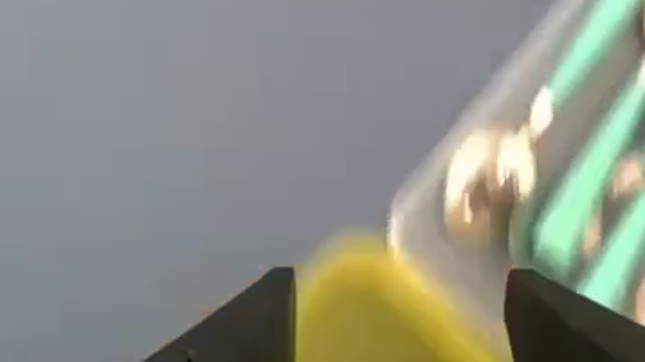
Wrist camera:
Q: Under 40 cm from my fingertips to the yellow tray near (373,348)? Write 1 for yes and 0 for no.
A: 1
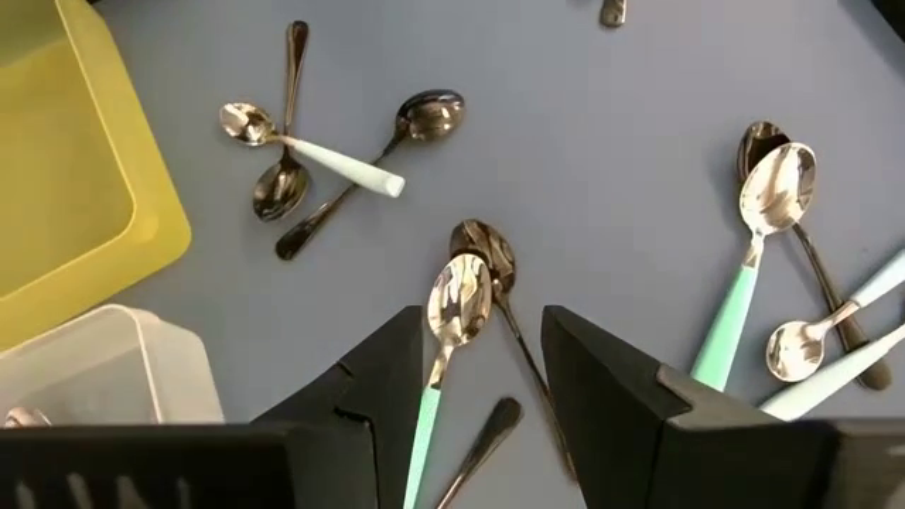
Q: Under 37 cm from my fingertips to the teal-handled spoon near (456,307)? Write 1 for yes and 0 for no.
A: 1
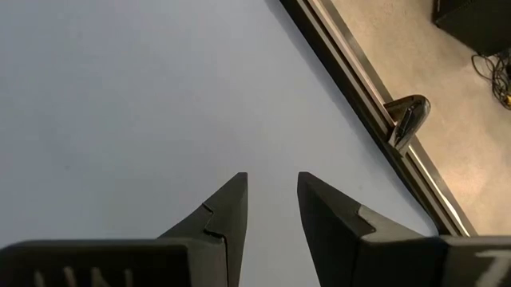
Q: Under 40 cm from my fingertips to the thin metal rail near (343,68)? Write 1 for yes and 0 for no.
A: 1
